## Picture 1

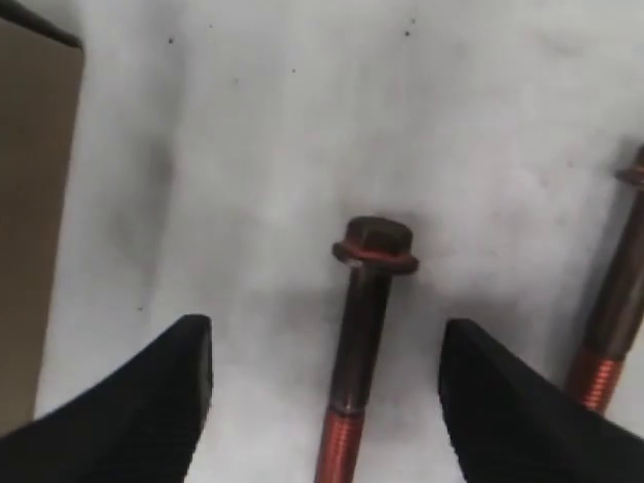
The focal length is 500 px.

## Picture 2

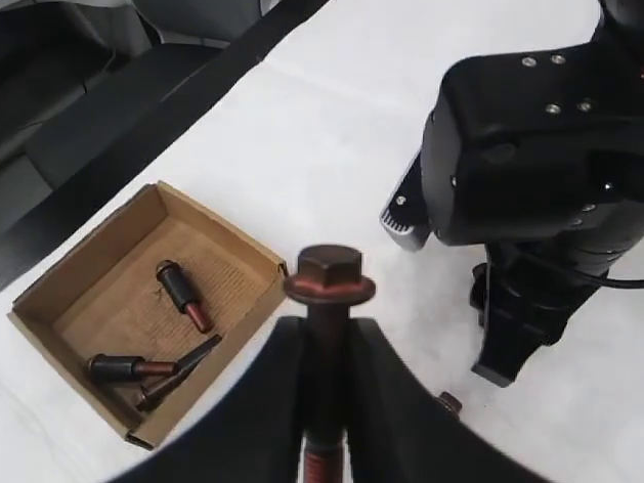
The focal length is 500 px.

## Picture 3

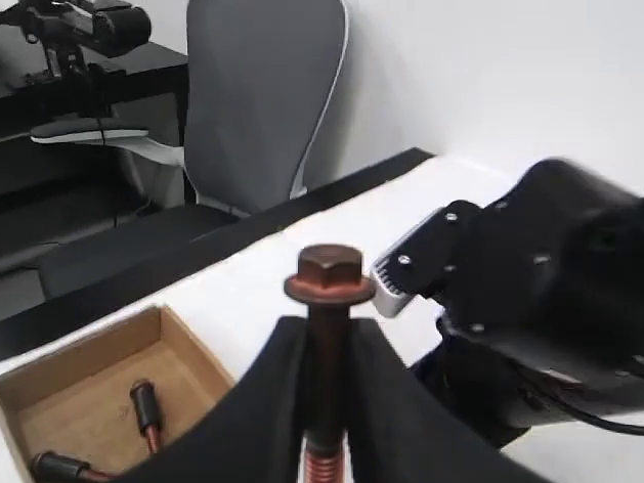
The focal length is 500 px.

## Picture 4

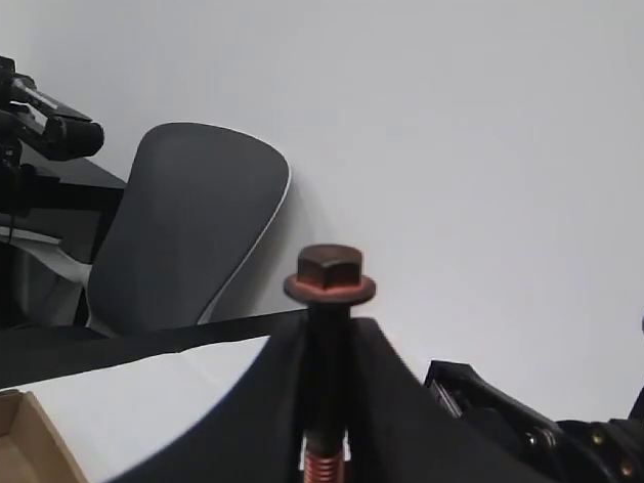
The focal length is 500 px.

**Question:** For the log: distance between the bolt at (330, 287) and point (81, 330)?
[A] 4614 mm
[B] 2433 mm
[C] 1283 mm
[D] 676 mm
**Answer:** C

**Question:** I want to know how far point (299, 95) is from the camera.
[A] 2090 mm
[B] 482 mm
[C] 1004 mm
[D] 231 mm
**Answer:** C

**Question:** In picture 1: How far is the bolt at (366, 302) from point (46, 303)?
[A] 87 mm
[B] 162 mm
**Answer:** A

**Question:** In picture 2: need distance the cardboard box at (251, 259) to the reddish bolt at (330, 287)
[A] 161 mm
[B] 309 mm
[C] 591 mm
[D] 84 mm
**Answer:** B

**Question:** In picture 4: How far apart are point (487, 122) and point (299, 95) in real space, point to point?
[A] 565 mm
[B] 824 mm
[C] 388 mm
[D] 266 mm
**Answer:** C

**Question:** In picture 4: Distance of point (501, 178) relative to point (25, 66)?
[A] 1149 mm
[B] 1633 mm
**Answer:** B

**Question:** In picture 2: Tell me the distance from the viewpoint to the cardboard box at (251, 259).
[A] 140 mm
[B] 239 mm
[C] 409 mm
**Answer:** C

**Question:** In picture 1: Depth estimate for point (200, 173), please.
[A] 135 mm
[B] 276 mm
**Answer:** A

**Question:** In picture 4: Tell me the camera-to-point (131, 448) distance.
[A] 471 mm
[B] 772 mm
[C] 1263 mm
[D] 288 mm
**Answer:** A

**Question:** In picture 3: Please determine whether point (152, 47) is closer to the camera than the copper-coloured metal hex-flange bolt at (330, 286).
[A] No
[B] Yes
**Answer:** A

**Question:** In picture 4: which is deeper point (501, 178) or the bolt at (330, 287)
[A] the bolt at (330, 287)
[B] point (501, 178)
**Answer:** B

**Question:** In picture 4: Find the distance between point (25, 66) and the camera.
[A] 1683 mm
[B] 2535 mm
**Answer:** A

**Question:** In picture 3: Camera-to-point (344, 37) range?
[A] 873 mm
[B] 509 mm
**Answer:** A

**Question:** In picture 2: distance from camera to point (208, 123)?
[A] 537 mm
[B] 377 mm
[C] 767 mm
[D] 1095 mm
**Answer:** A

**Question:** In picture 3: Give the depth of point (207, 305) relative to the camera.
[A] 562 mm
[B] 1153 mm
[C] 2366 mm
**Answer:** A

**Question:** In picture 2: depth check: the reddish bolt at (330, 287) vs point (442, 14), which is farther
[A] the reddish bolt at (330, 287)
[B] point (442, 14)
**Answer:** B

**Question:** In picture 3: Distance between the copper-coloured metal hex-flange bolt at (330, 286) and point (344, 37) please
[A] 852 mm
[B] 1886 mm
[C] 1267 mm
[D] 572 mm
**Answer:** A

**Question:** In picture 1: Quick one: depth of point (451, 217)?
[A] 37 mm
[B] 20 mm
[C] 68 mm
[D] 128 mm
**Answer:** D

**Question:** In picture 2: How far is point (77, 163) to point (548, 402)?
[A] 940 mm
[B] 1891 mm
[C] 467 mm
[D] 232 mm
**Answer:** A

